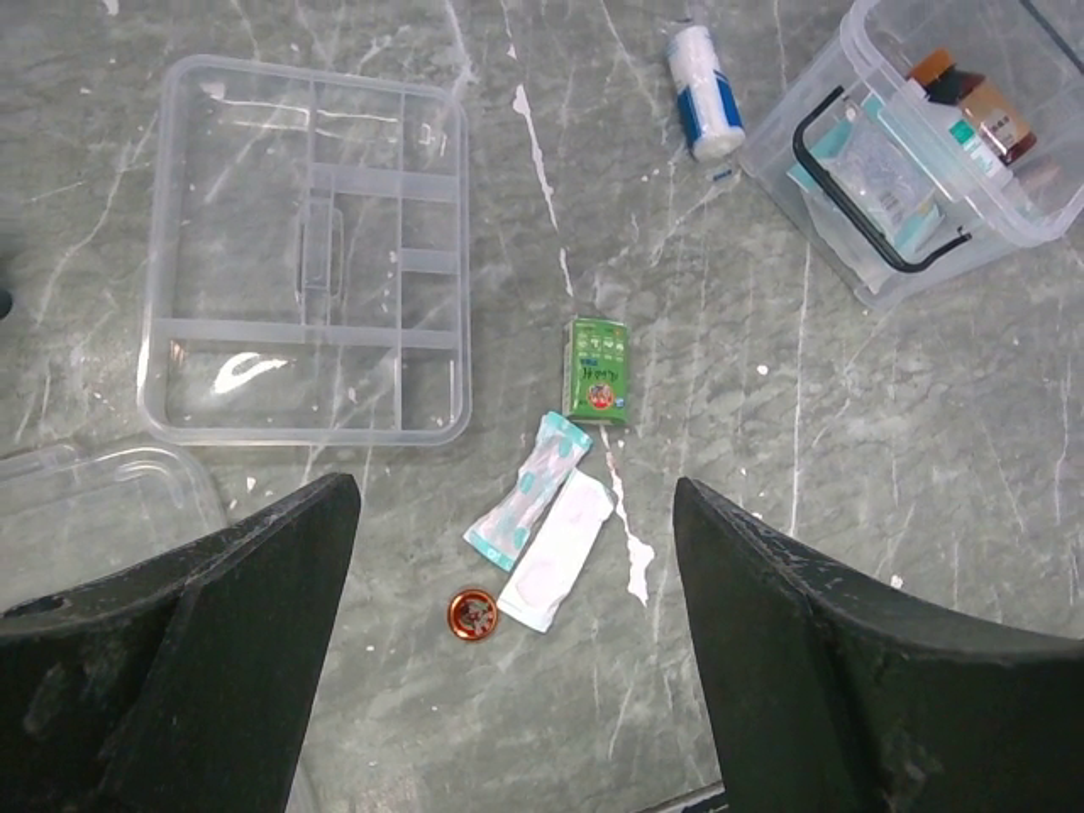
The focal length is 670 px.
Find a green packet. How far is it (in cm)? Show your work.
Location: (597, 351)
Edge pixels: (593, 421), (599, 318)
Size in the image = sqrt((599 - 593)^2 + (421 - 318)^2) = 103 px
Actual size ≈ 6.0 cm
Distance = focal length * actual size / size in the image = 670 * 6.0 / 103 = 39.0 cm
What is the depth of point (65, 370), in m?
0.319
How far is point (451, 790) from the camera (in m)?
0.328
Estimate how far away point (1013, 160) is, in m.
0.472
